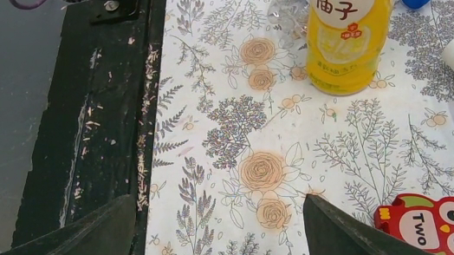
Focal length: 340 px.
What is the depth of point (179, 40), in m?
0.412
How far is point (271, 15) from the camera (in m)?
0.400
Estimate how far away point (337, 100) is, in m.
0.331
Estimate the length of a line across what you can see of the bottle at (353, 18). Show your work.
Physical size ≈ 6.1 cm
Edges: (309, 13), (388, 23)
Size in the image = √((388 - 309)² + (23 - 13)²) = 80 px
